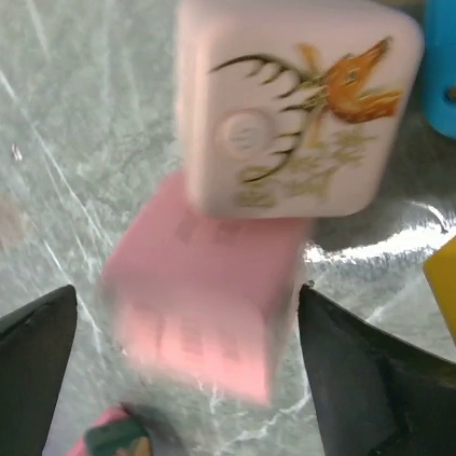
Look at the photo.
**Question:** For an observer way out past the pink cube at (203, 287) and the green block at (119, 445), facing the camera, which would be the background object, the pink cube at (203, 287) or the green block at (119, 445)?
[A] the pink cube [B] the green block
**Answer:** [A] the pink cube

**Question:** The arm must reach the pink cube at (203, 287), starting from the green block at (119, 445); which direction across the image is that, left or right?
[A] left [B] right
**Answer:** [B] right

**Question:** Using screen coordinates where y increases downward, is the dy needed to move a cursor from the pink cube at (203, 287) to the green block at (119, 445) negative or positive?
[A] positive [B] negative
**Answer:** [A] positive

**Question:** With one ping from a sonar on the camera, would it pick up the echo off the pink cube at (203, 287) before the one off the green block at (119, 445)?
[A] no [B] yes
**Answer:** [B] yes

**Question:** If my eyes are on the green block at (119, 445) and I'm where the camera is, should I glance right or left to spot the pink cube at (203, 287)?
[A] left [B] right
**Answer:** [B] right

